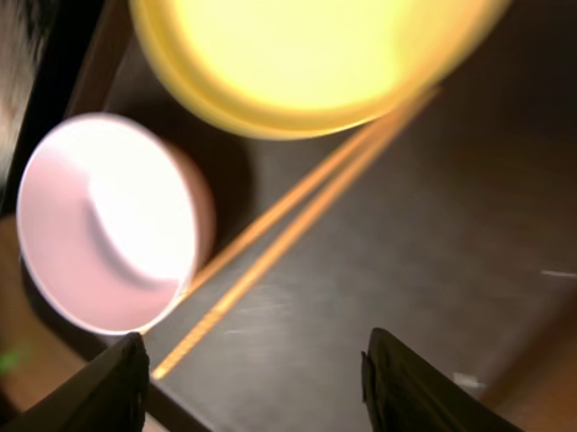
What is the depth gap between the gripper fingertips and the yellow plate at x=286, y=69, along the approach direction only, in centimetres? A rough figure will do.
15 centimetres

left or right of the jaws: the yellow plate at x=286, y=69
right

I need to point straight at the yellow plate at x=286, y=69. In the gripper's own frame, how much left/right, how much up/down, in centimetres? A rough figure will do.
right 2 centimetres / up 6 centimetres

